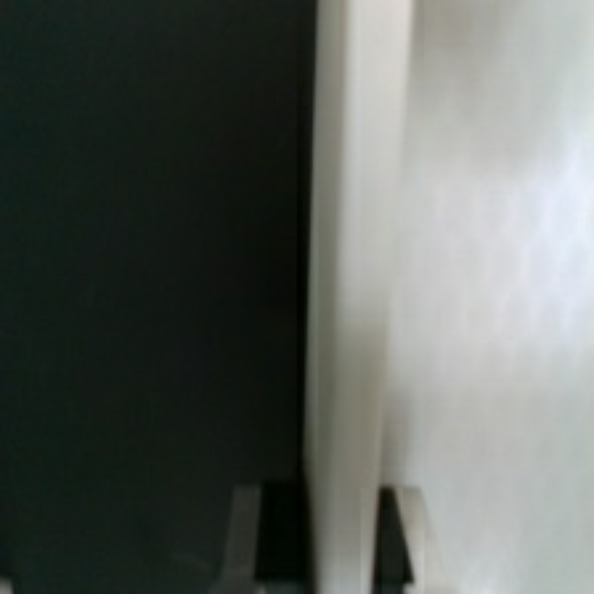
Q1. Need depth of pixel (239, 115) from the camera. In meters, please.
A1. 0.086 m

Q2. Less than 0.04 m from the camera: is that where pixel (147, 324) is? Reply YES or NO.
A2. NO

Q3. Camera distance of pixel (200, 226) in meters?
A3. 0.090 m

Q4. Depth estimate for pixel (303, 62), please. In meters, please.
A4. 0.085 m

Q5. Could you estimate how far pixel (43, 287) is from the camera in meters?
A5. 0.093 m

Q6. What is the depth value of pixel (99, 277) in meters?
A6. 0.093 m

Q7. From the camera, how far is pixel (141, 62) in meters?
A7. 0.084 m

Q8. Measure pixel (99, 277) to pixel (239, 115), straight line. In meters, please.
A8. 0.037 m

